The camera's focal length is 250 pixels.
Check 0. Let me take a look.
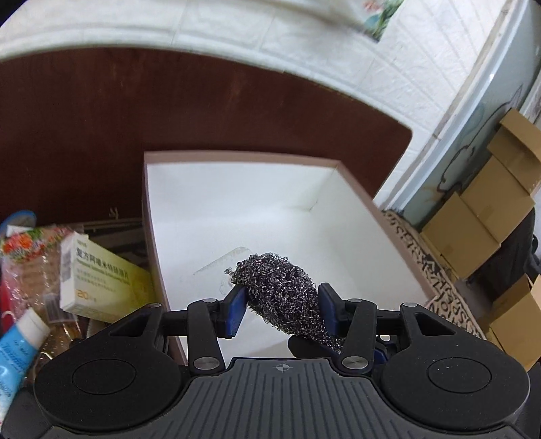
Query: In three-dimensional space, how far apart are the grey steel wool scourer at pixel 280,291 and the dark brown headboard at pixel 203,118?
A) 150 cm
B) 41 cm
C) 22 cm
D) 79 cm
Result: C
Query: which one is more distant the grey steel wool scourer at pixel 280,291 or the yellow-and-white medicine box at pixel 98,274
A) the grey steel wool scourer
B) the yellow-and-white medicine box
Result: B
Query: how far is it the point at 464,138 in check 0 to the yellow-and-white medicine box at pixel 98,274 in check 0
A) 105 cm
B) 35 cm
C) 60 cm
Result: A
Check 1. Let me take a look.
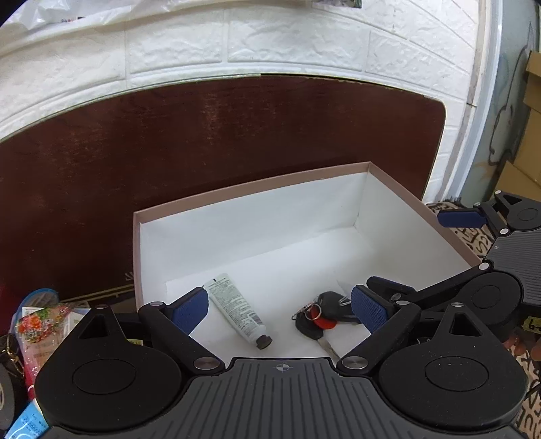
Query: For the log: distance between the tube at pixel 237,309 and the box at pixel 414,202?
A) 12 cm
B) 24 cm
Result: B
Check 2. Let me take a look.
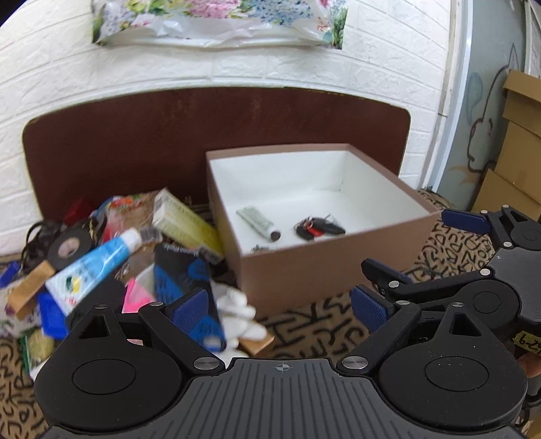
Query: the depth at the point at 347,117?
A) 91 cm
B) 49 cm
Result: B
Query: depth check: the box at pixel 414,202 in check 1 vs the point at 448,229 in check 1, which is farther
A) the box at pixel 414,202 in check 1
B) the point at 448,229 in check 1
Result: A
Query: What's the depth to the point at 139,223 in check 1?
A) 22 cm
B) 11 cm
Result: A
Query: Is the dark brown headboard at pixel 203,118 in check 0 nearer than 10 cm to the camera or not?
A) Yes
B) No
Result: B
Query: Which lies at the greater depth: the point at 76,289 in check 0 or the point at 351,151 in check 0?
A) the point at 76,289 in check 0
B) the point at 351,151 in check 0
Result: B
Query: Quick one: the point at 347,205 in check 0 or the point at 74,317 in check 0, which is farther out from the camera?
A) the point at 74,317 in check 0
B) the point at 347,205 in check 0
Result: B
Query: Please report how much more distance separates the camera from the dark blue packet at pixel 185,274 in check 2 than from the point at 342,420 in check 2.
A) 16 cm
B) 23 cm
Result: B
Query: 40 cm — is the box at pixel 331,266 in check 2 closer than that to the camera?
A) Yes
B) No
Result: A
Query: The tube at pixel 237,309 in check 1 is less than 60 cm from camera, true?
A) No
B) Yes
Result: B
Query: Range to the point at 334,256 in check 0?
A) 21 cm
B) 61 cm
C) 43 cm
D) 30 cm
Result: C
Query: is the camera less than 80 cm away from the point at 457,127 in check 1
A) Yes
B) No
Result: A
